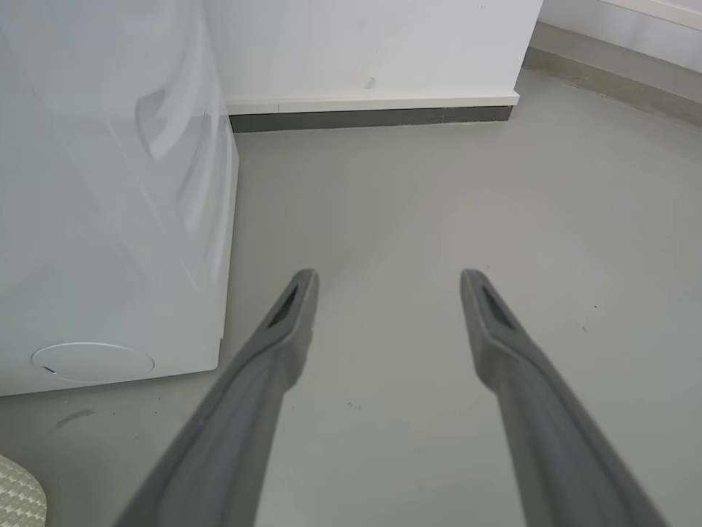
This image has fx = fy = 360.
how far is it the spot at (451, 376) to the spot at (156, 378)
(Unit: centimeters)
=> approximately 39.7 centimeters
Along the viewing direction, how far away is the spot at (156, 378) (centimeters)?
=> approximately 50.1 centimeters
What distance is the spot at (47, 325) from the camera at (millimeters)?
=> approximately 348 millimeters
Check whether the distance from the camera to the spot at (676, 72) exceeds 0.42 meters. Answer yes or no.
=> yes
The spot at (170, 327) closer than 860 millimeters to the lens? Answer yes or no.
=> yes
